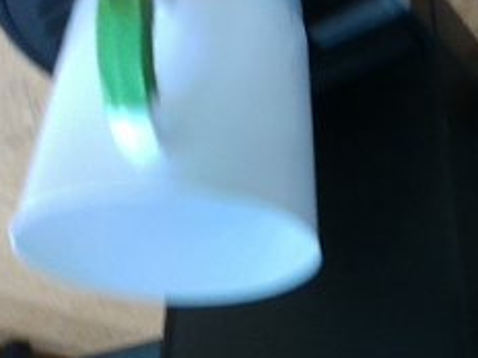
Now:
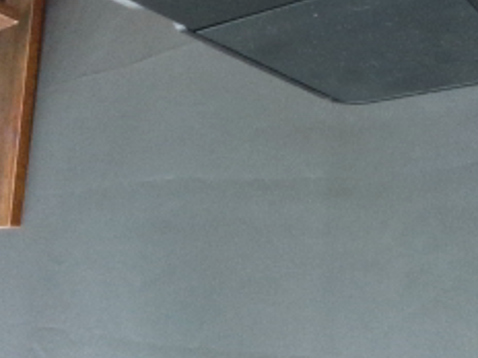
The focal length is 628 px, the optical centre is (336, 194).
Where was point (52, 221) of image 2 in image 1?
out of view
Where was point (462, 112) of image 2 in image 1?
out of view
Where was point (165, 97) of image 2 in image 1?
out of view
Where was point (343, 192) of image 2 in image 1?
out of view
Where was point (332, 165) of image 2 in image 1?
out of view
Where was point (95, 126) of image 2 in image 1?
out of view
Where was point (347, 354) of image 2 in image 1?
out of view
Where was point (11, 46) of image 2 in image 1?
out of view
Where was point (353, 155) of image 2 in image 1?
out of view
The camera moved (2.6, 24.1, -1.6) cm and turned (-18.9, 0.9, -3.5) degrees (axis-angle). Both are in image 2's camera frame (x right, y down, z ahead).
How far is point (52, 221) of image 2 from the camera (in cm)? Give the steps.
In image 1: out of view, so can't triangulate
Depth by eye ≈ 66.4 cm
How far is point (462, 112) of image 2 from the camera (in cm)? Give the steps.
In image 1: out of view, so can't triangulate
Depth by eye ≈ 43.2 cm
